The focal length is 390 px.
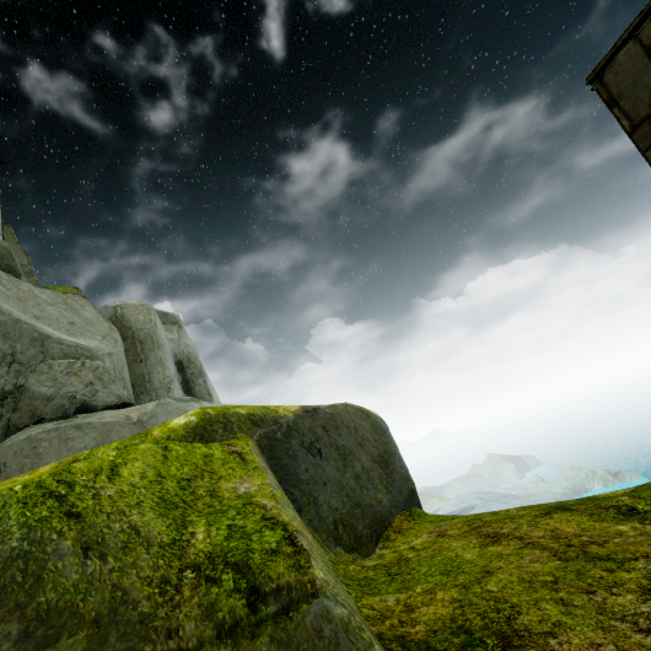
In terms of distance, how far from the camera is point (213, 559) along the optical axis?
117 cm

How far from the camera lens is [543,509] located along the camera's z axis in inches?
104

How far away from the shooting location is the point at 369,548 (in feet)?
8.19

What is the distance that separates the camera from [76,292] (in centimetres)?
1892

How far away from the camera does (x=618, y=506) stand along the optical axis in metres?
2.19

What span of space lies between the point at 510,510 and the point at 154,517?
8.45 ft

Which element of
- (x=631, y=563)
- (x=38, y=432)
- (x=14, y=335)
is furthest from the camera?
(x=14, y=335)

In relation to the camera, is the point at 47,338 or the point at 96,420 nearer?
the point at 96,420

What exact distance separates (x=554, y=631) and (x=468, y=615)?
0.26m

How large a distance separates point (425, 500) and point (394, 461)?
83709 mm

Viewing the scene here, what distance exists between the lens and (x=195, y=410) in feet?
8.46

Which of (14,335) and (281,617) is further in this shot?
(14,335)

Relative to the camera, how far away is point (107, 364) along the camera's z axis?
29.4ft

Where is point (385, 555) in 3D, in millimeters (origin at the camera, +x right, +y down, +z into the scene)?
(367, 1413, 2357)

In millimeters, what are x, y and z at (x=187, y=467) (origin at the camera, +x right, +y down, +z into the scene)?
(-577, 598, 1649)

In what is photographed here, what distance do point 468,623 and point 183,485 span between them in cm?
110

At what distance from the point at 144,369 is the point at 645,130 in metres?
12.6

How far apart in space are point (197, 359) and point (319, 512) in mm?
15403

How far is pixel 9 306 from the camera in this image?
8138 millimetres

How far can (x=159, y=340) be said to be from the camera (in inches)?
523

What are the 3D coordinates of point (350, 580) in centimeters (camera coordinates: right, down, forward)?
(11, 113, 171)

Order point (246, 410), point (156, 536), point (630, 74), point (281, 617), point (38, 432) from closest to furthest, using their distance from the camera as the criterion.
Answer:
point (281, 617)
point (156, 536)
point (246, 410)
point (630, 74)
point (38, 432)
